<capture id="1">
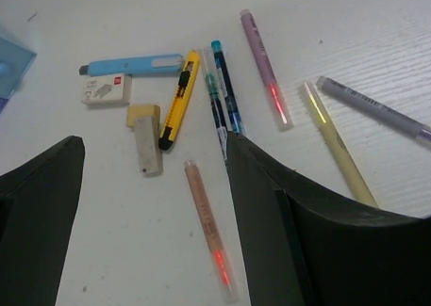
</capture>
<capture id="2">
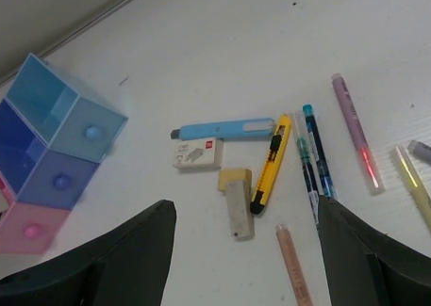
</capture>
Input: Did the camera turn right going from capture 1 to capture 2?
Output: No.
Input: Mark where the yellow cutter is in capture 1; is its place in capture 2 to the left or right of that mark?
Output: Right.
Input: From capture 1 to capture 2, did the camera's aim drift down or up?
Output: Up.
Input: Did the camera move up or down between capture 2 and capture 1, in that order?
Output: Down.
